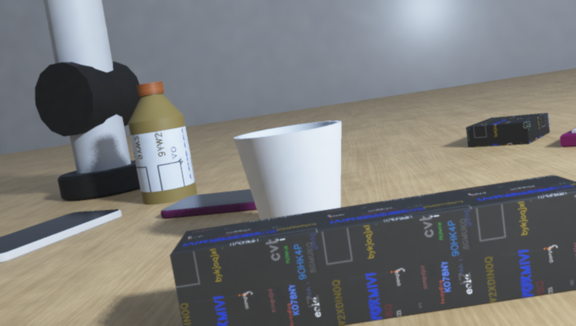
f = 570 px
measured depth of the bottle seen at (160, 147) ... 64.9 cm
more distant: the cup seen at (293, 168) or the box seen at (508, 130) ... the box
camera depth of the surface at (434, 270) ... 24.9 cm
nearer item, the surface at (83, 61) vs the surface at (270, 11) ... the surface at (83, 61)
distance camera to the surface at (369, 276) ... 24.9 cm
